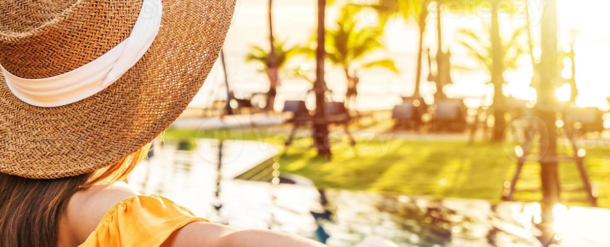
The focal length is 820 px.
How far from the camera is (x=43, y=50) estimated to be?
1.35m

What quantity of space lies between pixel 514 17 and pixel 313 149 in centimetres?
1412

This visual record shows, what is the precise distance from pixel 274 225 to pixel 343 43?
18146 millimetres

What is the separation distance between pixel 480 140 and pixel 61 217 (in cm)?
1632

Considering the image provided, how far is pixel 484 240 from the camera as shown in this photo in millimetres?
7214

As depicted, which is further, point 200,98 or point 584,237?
point 200,98

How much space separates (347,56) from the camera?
25.7 m

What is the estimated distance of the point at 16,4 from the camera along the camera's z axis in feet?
4.75

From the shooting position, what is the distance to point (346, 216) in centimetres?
828

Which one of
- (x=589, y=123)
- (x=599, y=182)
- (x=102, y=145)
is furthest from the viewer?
(x=589, y=123)

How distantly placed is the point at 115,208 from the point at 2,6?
19.2 inches

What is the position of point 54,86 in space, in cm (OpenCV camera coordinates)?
(-43, -6, 140)

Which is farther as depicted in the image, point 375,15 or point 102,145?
point 375,15

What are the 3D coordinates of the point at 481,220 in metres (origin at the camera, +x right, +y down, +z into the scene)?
(1.73, 0.95, 8.02)

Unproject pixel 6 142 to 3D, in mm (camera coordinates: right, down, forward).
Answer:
(-544, 34, 1486)

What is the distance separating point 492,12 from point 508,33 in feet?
29.7

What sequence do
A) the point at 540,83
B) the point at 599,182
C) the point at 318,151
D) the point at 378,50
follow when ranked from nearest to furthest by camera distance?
1. the point at 540,83
2. the point at 599,182
3. the point at 318,151
4. the point at 378,50

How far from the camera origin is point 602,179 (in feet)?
37.3

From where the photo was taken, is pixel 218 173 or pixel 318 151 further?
pixel 318 151

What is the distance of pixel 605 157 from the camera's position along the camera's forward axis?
46.2 ft

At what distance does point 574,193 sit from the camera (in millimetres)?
9898

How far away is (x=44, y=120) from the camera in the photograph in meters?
1.46

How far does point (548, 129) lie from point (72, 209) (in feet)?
26.9
